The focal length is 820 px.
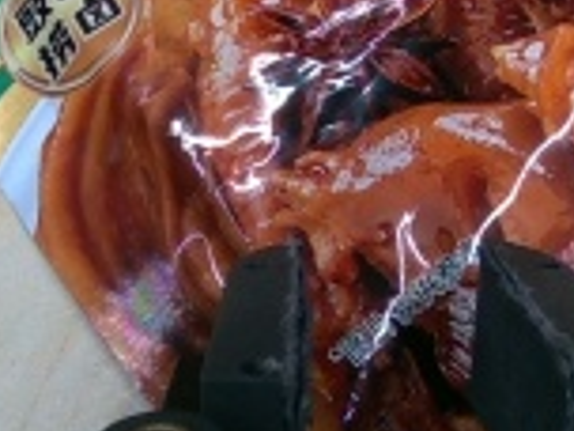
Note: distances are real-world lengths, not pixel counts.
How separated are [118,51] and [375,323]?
59 millimetres

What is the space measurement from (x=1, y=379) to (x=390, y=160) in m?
0.063

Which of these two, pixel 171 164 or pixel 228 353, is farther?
pixel 171 164

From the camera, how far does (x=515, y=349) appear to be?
80 millimetres

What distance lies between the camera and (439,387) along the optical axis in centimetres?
10.7

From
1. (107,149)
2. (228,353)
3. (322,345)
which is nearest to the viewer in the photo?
(228,353)

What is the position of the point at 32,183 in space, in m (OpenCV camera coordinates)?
(-0.039, -0.005, 0.128)

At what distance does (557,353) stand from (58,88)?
91 millimetres

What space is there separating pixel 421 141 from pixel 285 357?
51 millimetres

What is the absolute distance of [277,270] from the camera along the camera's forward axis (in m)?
0.088

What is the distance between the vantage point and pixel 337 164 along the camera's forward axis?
0.114m

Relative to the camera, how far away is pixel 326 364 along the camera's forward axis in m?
0.104

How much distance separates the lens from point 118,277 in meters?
0.118

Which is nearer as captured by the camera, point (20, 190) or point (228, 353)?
point (228, 353)

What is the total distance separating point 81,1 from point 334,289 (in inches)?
2.52

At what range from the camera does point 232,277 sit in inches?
3.45

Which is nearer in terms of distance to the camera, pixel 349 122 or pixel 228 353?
pixel 228 353

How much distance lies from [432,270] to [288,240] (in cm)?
2.0

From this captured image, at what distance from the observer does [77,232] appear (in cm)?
12.2

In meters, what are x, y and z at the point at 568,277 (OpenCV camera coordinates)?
(0.030, 0.007, 0.085)

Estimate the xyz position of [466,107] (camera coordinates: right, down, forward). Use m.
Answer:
(0.026, -0.015, 0.116)

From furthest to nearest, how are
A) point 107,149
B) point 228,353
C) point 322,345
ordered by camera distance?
point 107,149 → point 322,345 → point 228,353

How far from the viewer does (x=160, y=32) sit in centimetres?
12.8
